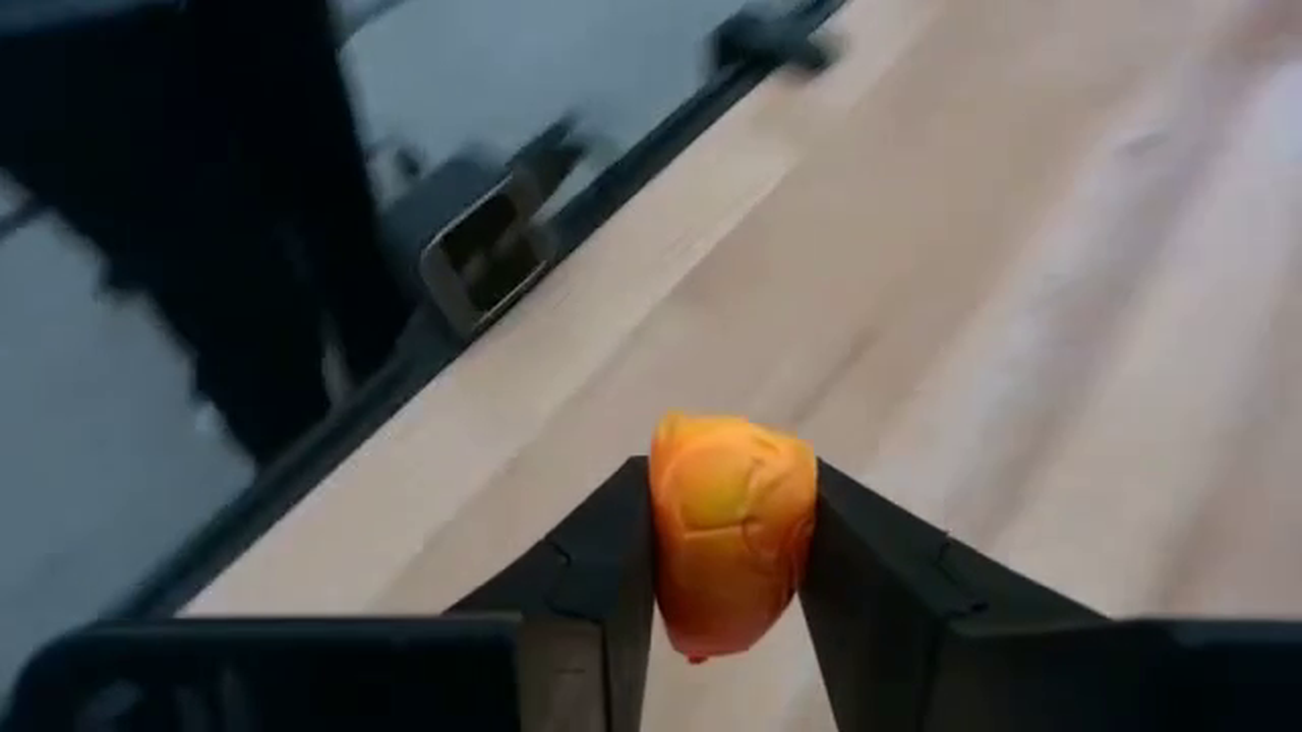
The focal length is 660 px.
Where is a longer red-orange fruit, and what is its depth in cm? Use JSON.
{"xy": [735, 470], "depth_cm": 8.7}
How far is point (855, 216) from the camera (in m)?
0.259
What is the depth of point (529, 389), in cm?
23.0
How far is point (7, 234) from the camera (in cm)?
122.9
